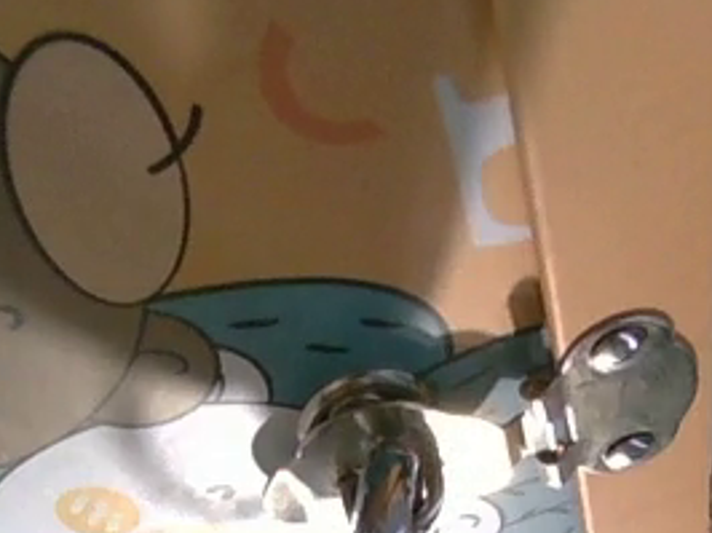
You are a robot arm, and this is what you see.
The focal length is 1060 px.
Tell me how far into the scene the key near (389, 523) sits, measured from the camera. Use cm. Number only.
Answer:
8.2
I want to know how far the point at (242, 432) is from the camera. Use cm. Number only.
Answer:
9.9
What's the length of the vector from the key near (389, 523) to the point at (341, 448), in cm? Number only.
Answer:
1.1
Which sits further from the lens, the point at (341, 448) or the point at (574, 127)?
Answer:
point at (341, 448)
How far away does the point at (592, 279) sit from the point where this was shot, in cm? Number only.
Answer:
7.8
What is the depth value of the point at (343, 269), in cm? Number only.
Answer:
8.2
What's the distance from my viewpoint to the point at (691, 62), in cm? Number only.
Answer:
6.5
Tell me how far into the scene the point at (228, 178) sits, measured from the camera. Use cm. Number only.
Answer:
7.7
